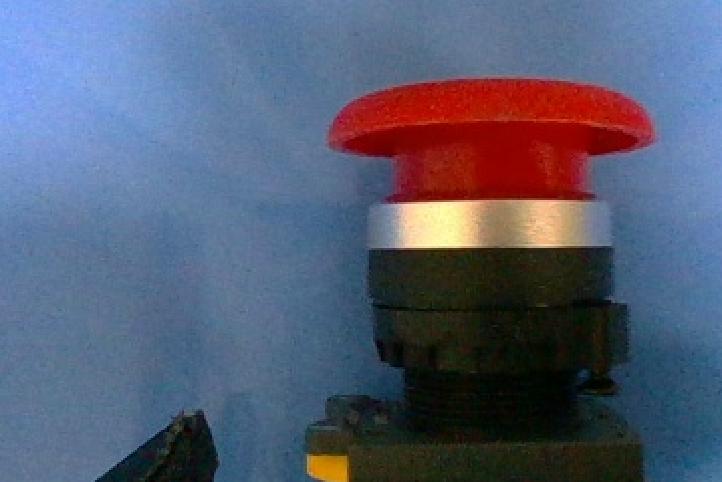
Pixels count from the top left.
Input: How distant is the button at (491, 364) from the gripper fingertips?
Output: About 0.016 m from the button at (491, 364).
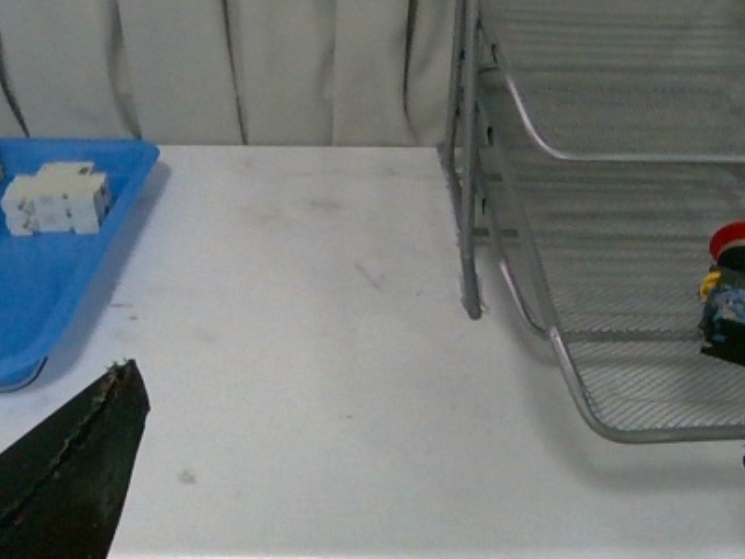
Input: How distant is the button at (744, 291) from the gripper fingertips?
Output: About 0.334 m from the button at (744, 291).
